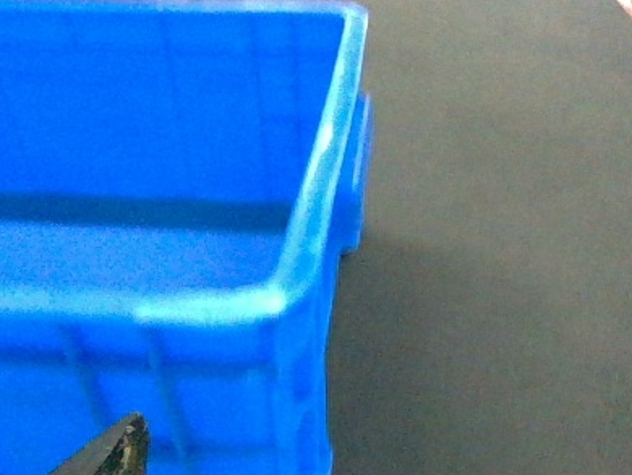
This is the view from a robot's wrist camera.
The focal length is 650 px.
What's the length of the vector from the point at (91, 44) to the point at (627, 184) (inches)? approx 18.7 in
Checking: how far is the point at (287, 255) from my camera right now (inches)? I'd estimate 8.3 in.
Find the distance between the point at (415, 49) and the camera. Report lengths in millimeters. That's 917 mm.
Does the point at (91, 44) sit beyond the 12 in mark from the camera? Yes.
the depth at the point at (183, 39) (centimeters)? Maybe 46.6 cm.
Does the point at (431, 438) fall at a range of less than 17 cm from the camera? No.
